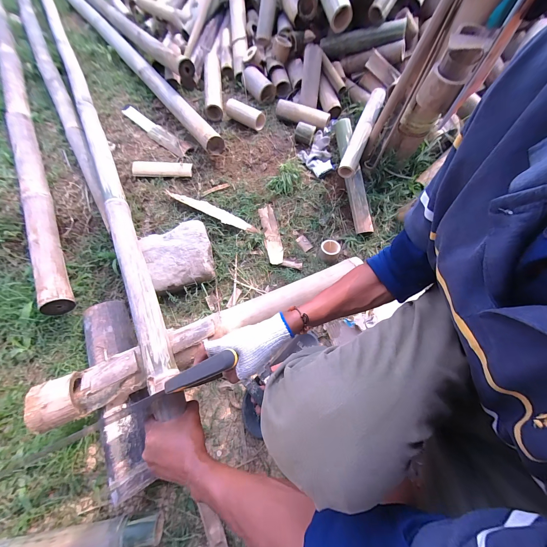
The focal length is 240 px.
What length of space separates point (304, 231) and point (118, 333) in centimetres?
61.8

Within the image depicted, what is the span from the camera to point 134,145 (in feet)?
2.963

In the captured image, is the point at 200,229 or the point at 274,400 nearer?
the point at 274,400

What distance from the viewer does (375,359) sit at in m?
0.230

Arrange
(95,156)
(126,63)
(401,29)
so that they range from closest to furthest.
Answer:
(95,156)
(401,29)
(126,63)

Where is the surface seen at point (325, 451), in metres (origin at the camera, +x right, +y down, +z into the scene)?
(0.038, 0.130, 0.178)

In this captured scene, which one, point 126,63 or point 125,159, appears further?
point 126,63

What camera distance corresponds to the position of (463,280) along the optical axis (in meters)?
0.240

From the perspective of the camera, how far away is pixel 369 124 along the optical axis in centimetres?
80.1

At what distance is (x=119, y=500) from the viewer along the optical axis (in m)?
0.460

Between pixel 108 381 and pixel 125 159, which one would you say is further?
pixel 125 159

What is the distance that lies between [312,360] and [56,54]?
5.863 ft

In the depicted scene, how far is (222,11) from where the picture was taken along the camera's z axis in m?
1.257

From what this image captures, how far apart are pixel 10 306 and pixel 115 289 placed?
10.64 inches

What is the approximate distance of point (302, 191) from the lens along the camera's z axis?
0.844 m

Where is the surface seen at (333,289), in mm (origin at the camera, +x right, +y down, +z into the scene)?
(103, 27, 416)

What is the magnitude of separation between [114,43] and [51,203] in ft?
3.275

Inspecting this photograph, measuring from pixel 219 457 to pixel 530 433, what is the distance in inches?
23.50

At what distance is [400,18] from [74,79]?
4.015 ft

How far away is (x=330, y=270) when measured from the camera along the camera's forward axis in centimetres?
70.3

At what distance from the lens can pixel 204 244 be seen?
72.7 cm

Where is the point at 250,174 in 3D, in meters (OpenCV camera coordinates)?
(-0.080, -0.350, 0.865)

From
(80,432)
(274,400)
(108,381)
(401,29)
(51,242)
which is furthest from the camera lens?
(401,29)
